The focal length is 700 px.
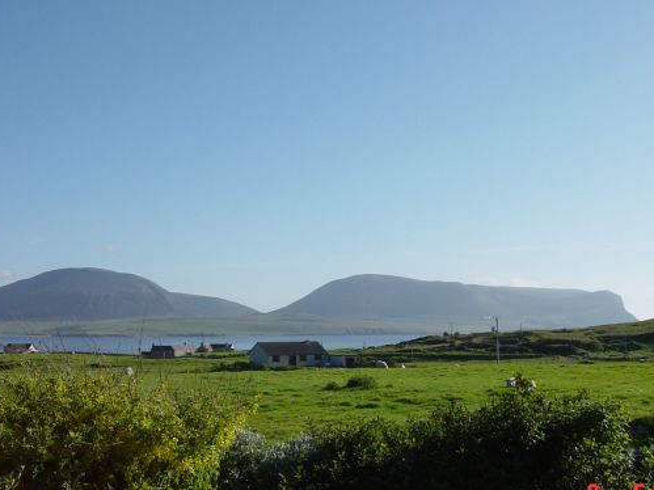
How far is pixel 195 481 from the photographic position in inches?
411

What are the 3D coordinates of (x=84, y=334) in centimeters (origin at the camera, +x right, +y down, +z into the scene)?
(-400, 149, 1171)

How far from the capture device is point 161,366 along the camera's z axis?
12.2 m

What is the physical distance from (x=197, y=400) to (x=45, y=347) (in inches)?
102

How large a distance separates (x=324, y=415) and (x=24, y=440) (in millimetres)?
18707

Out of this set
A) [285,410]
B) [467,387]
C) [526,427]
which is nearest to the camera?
[526,427]

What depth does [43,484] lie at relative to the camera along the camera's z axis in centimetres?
871

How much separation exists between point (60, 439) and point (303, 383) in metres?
38.2

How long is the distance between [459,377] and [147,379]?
126 ft

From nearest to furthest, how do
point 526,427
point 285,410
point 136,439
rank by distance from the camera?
point 136,439 → point 526,427 → point 285,410

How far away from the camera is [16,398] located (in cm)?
966

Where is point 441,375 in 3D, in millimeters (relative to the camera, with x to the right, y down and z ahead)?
(8700, 9956, 52812)

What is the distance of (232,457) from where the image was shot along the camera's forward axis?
42.4ft

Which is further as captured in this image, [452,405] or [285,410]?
[285,410]

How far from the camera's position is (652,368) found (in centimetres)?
4931

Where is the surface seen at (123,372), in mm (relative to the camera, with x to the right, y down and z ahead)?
(-3262, 2059, 11363)

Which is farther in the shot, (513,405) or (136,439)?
(513,405)

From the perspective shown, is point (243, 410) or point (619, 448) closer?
point (243, 410)

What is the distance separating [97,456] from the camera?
919cm

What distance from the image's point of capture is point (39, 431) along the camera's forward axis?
887cm

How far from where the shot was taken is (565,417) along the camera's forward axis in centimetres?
1241

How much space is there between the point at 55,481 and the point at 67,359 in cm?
275

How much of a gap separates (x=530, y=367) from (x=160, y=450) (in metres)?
53.3
